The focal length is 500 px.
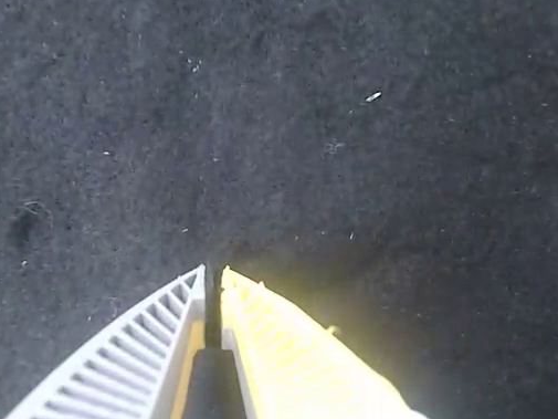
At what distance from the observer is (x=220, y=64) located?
13.6 centimetres

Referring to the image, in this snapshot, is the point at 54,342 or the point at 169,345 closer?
the point at 169,345

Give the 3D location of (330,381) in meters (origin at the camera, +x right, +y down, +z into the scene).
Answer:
(0.009, 0.029, 0.086)

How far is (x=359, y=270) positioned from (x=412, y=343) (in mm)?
23

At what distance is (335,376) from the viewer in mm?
87

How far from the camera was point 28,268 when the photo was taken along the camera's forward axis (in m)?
0.131

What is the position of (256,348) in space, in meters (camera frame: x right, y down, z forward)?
(-0.004, 0.027, 0.097)

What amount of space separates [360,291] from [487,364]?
0.038 meters

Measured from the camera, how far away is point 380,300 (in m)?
0.134

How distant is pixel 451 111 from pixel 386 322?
59mm

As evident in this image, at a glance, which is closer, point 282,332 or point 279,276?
point 282,332

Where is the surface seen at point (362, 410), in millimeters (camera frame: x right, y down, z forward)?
(13, 31, 80)

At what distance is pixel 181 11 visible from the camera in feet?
0.447

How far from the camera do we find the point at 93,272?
13.2 cm

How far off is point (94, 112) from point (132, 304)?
0.172 feet

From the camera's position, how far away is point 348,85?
13.7cm

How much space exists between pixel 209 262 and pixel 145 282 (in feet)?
0.058

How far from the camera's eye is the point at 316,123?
13.6 cm

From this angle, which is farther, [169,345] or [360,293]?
[360,293]

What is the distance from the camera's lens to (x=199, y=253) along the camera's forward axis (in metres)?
0.133

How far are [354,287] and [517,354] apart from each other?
0.045m
